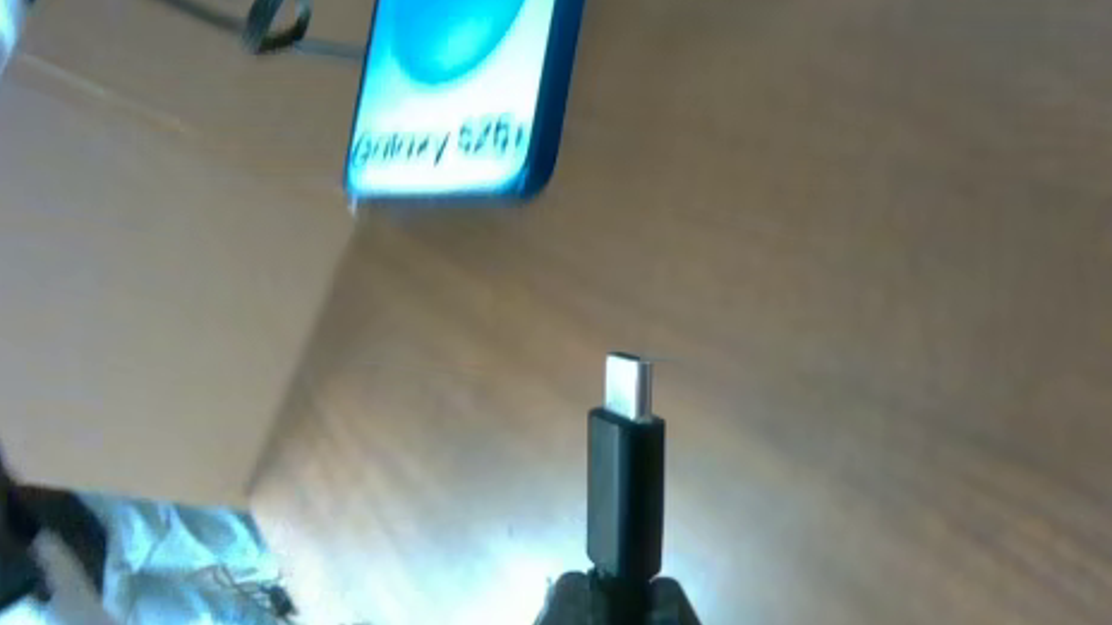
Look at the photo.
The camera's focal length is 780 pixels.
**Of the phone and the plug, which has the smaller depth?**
Going with the plug.

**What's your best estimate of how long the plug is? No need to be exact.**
It comes to about 26 millimeters.

